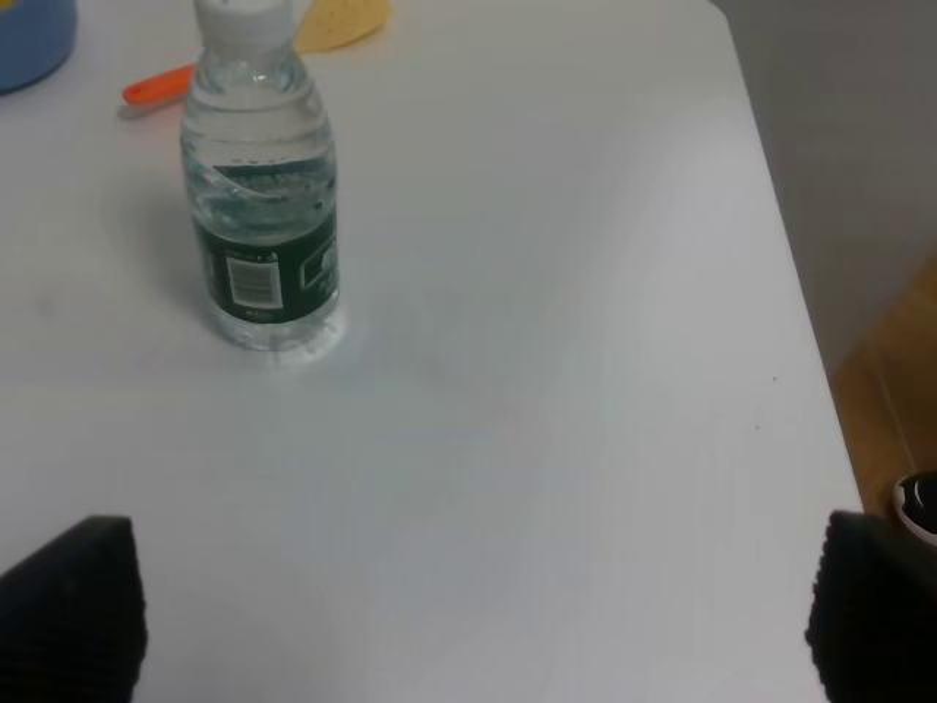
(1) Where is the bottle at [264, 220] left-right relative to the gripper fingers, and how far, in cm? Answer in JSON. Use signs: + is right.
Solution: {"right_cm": -8.3}
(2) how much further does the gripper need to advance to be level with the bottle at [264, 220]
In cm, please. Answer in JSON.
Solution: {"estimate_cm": 24.3}
